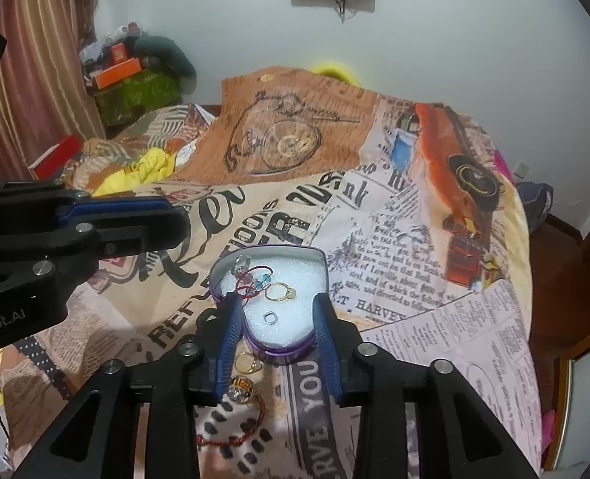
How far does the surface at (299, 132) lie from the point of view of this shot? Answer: 52.1 cm.
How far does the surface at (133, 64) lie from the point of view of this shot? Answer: 96.0 cm.
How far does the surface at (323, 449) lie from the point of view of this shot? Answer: 13.1 cm.
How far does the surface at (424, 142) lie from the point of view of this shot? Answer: 53.4 cm.
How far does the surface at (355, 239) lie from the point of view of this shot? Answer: 26.9 cm.
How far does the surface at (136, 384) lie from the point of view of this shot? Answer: 6.0 cm.
